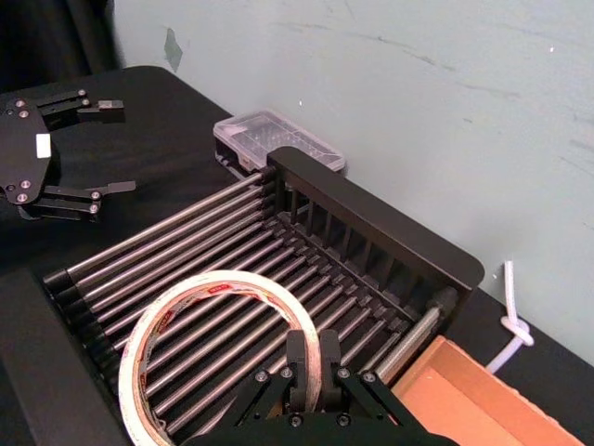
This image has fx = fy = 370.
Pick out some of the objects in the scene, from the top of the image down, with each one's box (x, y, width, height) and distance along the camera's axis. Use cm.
1. clear plastic box: [213, 110, 132, 64], 43.2 cm
2. orange box: [393, 336, 190, 110], 27.9 cm

